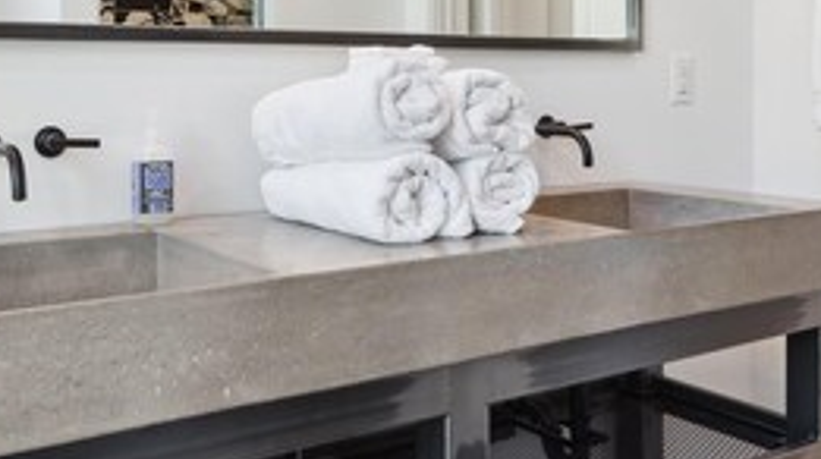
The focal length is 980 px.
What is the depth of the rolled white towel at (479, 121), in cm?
151.8
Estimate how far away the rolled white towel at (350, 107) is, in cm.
146.9
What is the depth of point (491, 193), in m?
1.496
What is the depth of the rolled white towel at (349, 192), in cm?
143.3
